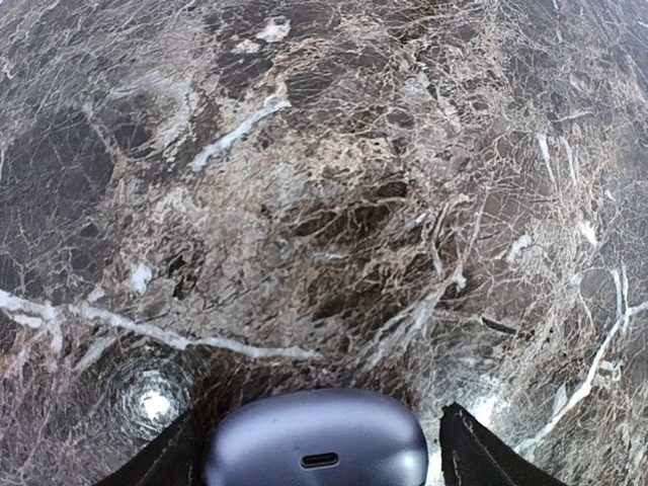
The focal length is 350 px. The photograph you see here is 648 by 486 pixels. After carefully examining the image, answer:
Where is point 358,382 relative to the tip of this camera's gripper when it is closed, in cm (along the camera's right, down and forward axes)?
(1.1, -1.0, 1.2)

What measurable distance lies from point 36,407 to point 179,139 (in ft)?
0.38

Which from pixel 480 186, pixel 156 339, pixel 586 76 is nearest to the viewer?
pixel 156 339

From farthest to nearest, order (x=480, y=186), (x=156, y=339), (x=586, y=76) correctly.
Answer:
(x=586, y=76) → (x=480, y=186) → (x=156, y=339)

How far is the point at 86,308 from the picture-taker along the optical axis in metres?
0.10

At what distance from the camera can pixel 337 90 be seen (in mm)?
122

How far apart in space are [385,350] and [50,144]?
14.9cm

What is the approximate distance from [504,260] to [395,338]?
0.05 m

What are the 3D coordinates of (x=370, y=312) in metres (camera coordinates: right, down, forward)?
(0.017, 0.022, 0.109)

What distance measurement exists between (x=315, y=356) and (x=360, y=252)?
0.04 meters

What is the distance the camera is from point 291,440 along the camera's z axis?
0.07 m

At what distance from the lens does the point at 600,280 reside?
0.12 meters

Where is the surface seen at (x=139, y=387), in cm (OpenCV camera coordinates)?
(-5.7, 4.7, 9.7)

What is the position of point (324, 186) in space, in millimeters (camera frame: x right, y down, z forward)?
(3, -19, 114)

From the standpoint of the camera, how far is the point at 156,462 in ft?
0.20

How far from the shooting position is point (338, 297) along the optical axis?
4.27 inches

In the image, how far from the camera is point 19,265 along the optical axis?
98 millimetres

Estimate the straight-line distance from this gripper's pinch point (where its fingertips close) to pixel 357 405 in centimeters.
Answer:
1.8

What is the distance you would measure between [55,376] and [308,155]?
12.1 cm

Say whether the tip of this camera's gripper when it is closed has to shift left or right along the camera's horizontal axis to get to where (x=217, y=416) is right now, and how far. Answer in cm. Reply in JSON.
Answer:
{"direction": "left", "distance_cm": 3.4}

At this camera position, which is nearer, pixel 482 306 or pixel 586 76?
pixel 482 306

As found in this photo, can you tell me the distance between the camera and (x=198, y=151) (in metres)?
0.11

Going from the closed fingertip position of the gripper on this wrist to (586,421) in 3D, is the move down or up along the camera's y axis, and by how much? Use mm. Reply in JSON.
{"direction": "down", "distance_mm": 26}

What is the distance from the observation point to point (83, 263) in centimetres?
10.1
